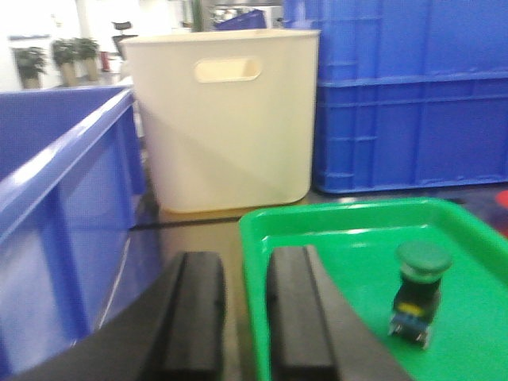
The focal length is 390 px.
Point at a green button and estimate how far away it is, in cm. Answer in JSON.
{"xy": [424, 259], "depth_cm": 28.0}
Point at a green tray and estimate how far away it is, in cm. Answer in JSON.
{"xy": [357, 237], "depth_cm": 45.7}
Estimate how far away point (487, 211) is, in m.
0.510
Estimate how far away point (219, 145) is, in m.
0.493
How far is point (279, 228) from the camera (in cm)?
46.0
